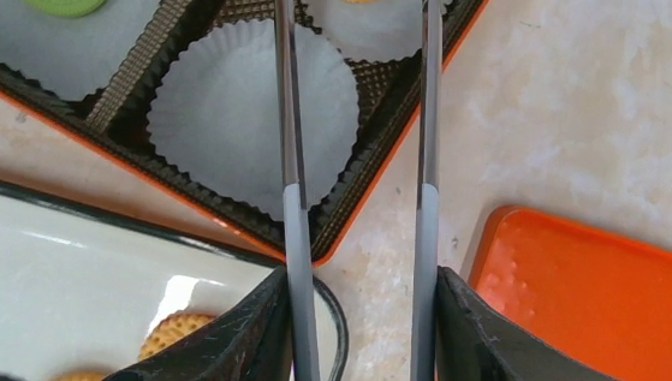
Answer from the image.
- Let me know the depth of point x=170, y=60. (Unit: metres)
- about 0.231m
- Tell me the distance from the viewpoint to point x=158, y=368. (Unit: metres)
- about 0.080m
- Tell which is farther away: point x=586, y=57 or point x=116, y=21.
- point x=586, y=57
